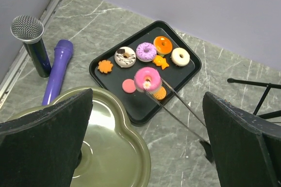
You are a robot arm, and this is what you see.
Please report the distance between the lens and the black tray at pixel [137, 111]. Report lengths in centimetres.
56.9cm

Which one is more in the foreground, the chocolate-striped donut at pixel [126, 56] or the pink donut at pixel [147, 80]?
the pink donut

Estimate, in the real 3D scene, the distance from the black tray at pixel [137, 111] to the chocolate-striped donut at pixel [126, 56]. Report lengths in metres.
0.173m

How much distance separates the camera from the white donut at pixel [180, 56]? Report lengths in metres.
0.681m

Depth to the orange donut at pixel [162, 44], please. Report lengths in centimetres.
66.1cm

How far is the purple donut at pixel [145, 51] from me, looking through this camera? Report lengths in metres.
0.623m

